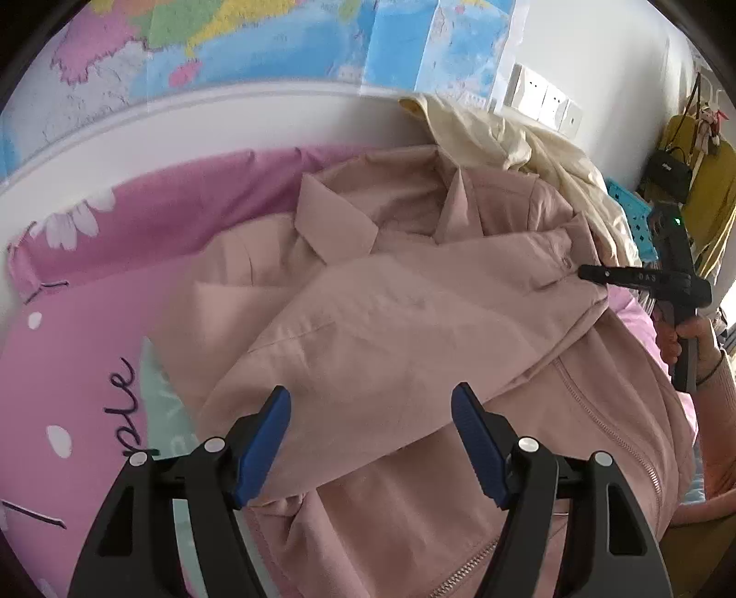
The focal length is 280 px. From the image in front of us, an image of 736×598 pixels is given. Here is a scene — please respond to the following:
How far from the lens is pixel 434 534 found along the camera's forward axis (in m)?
0.11

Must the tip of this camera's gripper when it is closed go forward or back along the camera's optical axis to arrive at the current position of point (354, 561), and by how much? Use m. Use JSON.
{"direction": "back", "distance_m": 0.030}

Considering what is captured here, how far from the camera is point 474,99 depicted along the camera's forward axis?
0.30 meters

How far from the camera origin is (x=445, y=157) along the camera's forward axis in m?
0.26

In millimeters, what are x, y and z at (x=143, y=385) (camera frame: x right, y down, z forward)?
(-149, 46, 141)

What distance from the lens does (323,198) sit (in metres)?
0.25

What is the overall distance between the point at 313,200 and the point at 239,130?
13.0 cm

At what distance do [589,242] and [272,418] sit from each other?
1.134ft

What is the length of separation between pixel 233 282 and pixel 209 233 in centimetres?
14.7

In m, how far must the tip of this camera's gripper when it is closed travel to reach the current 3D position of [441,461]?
0.06

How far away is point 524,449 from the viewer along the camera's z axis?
0.07 meters

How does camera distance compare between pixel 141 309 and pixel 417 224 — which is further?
pixel 417 224

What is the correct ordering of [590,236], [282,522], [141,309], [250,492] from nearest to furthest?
[250,492] → [282,522] → [141,309] → [590,236]

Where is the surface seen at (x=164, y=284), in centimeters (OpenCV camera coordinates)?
(-18.0, -2.8, 20.4)

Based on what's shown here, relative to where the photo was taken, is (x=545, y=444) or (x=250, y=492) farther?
(x=545, y=444)

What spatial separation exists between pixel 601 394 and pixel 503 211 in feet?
0.69

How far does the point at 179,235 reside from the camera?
0.869 ft

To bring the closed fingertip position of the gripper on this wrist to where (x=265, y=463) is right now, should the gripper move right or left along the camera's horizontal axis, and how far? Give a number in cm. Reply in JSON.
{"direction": "left", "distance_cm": 3.4}

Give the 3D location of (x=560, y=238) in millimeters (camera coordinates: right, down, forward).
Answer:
(204, -82, 248)

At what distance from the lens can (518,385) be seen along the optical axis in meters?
0.18

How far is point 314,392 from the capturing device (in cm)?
12.8

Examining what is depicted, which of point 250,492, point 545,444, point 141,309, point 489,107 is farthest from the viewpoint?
point 489,107

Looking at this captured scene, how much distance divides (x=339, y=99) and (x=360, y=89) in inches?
1.15

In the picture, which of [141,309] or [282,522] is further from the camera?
[141,309]

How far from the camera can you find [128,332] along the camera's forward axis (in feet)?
0.54

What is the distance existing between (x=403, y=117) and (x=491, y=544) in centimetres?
42.2

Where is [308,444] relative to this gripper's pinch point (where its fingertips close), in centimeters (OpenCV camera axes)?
(-2.6, 2.2, -1.4)
